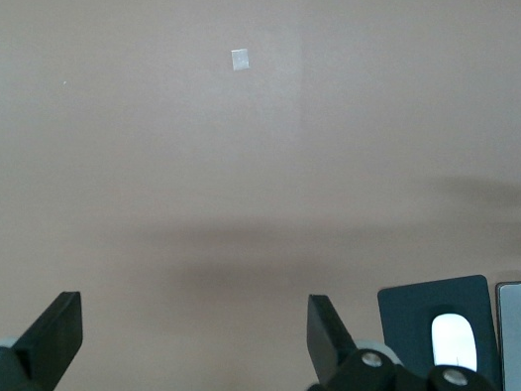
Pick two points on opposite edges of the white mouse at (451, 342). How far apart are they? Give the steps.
True size ≈ 5.9 cm
Opposite edges: (433, 344), (474, 341)
Apparent size = √((474 − 433)² + (344 − 341)²) = 41 px
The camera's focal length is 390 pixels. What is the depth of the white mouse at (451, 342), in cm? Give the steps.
Depth = focal length × true size ÷ apparent size = 390 × 5.9 ÷ 41 = 56.1 cm
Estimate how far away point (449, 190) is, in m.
0.566
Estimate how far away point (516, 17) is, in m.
0.543
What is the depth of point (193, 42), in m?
0.584
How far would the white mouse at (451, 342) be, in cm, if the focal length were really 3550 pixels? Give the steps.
Depth = focal length × true size ÷ apparent size = 3550 × 5.9 ÷ 41 = 510.9 cm
